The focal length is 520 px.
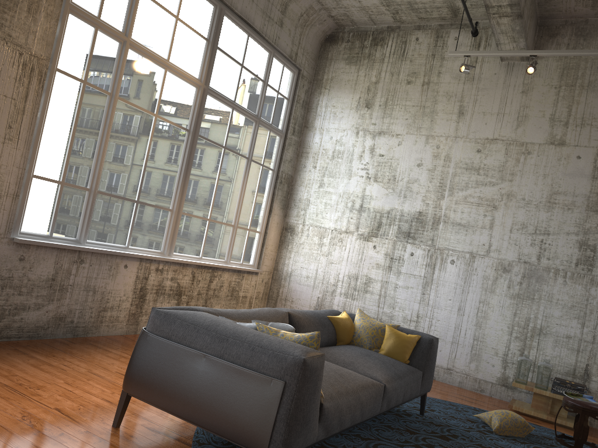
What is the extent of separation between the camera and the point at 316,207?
856 cm

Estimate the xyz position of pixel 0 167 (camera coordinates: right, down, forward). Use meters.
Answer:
(-2.62, -0.64, 4.53)

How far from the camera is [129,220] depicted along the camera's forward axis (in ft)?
19.7

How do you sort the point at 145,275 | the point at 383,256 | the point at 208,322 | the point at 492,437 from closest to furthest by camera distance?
the point at 208,322 → the point at 492,437 → the point at 145,275 → the point at 383,256

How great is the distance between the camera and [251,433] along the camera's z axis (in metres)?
2.84

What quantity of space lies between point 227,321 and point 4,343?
8.92 feet

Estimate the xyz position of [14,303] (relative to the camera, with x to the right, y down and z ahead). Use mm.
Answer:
(-2669, 586, 4863)

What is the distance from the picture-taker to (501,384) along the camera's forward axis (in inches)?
273

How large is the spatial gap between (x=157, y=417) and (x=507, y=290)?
16.8 feet

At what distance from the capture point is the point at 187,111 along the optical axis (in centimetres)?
651

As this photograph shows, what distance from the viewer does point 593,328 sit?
6.52 metres

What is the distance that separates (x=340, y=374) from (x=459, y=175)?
15.4 feet

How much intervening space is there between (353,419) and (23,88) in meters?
3.96

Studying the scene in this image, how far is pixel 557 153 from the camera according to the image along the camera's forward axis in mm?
6952

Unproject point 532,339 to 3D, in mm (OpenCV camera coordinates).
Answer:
(3076, 1300, 6825)

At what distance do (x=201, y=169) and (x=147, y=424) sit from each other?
13.3 feet

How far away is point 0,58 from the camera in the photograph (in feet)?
14.4

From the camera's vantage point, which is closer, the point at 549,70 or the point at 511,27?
the point at 511,27

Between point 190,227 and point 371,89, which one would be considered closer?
point 190,227

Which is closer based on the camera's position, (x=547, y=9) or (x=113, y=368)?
(x=113, y=368)

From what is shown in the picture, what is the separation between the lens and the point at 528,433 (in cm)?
523

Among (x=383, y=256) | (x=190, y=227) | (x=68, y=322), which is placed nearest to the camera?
(x=68, y=322)

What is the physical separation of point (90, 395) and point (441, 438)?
2990 millimetres
